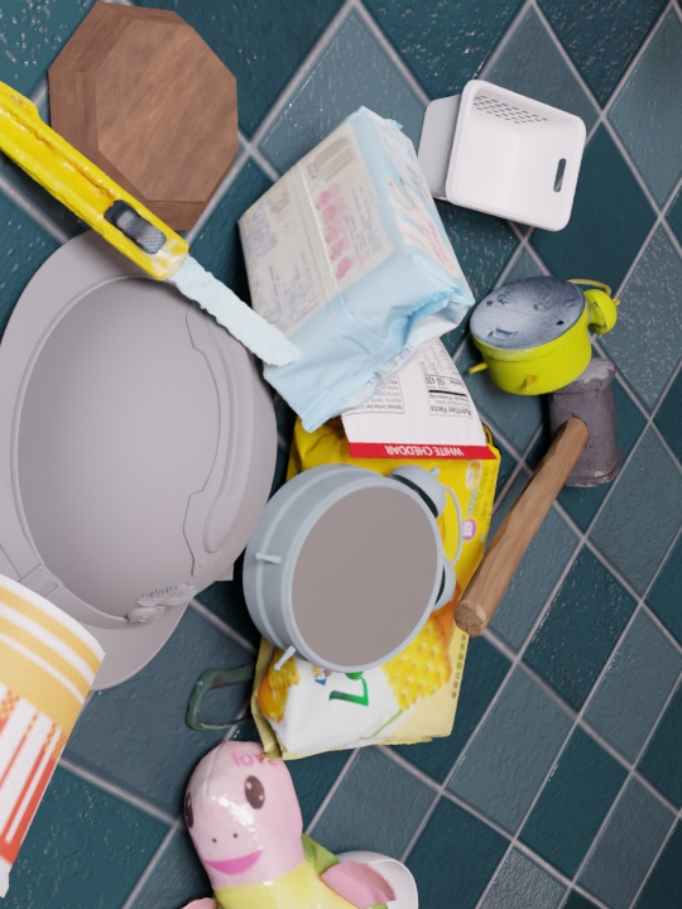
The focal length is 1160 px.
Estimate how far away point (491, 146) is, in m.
0.786
